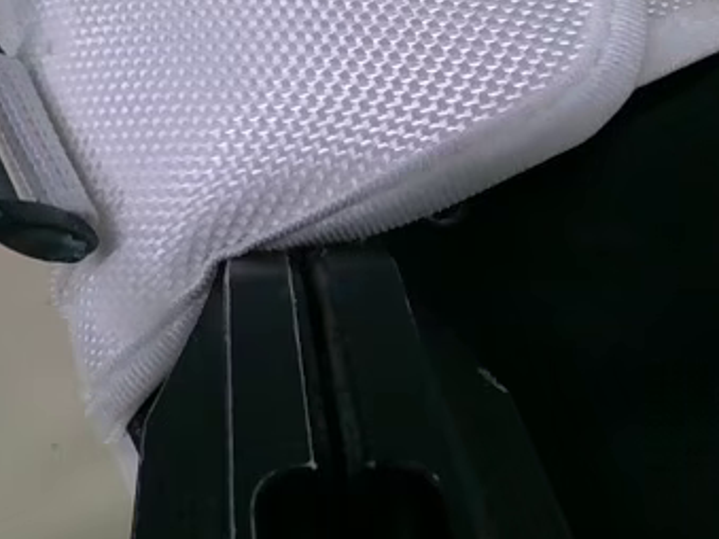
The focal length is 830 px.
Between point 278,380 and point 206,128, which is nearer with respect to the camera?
point 278,380

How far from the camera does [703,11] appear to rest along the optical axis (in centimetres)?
10.5

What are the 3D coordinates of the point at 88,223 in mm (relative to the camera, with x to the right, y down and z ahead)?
(-32, -5, 95)

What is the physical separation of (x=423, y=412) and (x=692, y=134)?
6.6 cm

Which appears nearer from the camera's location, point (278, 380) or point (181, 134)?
point (278, 380)

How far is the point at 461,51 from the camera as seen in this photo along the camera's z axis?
0.297 feet

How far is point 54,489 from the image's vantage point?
0.357 ft

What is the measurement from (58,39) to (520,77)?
0.197ft

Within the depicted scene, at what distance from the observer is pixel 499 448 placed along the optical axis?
67mm

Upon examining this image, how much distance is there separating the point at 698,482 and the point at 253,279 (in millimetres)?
52

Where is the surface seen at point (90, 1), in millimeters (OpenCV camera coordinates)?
(-36, -36, 104)

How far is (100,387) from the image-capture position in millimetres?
95

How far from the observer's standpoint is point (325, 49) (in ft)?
0.301

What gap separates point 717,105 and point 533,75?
3.9cm

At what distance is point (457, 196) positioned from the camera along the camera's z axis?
94 millimetres

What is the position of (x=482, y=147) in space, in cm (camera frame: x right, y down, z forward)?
(1.3, -1.3, 9.0)

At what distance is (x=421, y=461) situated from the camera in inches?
2.48

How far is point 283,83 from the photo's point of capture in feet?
0.299

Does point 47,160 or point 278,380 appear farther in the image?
point 47,160

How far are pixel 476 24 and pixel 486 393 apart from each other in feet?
0.139

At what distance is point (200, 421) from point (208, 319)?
0.017 meters
